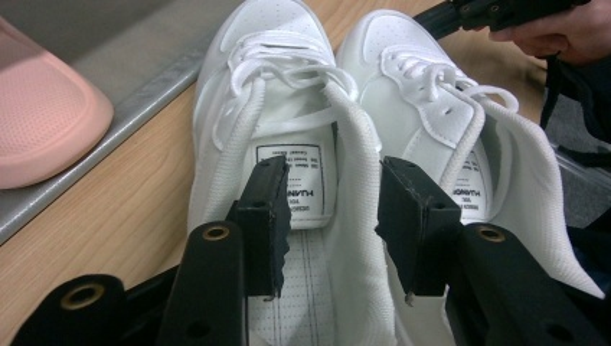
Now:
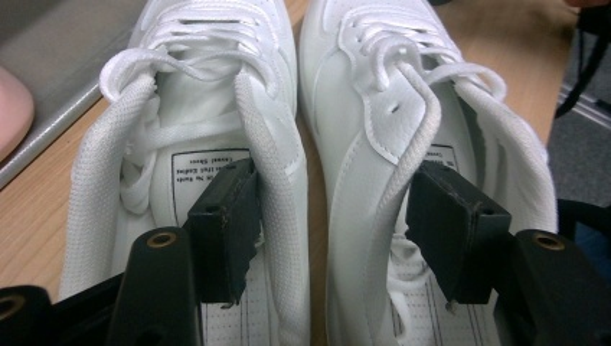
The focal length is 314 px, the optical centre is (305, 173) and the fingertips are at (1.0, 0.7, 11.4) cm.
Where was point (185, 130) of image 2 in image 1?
[272, 126]
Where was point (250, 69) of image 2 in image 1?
[333, 80]
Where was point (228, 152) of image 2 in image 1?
[302, 146]
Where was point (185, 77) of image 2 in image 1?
[272, 85]
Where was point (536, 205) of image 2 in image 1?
[548, 186]
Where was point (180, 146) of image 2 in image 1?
[265, 140]
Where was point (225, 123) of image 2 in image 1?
[304, 122]
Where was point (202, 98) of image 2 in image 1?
[279, 104]
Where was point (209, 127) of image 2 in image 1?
[292, 125]
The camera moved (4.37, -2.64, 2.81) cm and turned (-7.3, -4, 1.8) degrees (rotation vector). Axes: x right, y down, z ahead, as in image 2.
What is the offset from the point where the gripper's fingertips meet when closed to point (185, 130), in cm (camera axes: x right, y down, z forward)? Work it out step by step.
Same point in image 1: (272, 126)
Lens distortion: small
With the camera's turn undone = (272, 126) rotated by (7.3, 4, -1.8) degrees = (291, 85)
Shift in x = 291 − 185 = 106 px
Pixels from centre = 291 − 305 = -14 px
Depth = (focal length × move right − pixels from centre × move ahead) / shift = (314 × 4.37 − (-14) × 2.81) / 106 = (1372.18 − (-39.34)) / 106 = 1411.52 / 106 = 13.3 cm
Right of the camera = (x − centre x) × depth / focal length = (185 − 305) × 13.3 / 314 = -5.1 cm
Down from the camera = (y − centre y) × depth / focal length = (130 − 173) × 13.3 / 314 = -1.8 cm
From the fingertips = (right, down, depth) − fingertips = (-5.1, -1.8, 13.3) − (1.0, 0.7, 11.4) = (-6.1, -2.5, 1.9) cm
Between the fingers? no
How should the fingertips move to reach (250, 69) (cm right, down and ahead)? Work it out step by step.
Same point in image 1: (333, 80)
Lens distortion: small
With the camera's turn undone = (333, 80) rotated by (7.3, 4, -1.8) degrees = (353, 32)
Shift in x = 353 − 250 = 103 px
Pixels from centre = 353 − 305 = 48 px
Depth = (focal length × move right − pixels from centre × move ahead) / shift = (314 × 4.37 − 48 × 2.81) / 103 = (1372.18 − 134.88) / 103 = 1237.3 / 103 = 12.0 cm
Right of the camera = (x − centre x) × depth / focal length = (250 − 305) × 12.0 / 314 = -2.1 cm
Down from the camera = (y − centre y) × depth / focal length = (69 − 173) × 12.0 / 314 = -4.0 cm
From the fingertips = (right, down, depth) − fingertips = (-2.1, -4.0, 12.0) − (1.0, 0.7, 11.4) = (-3.1, -4.7, 0.6) cm
Between the fingers? no
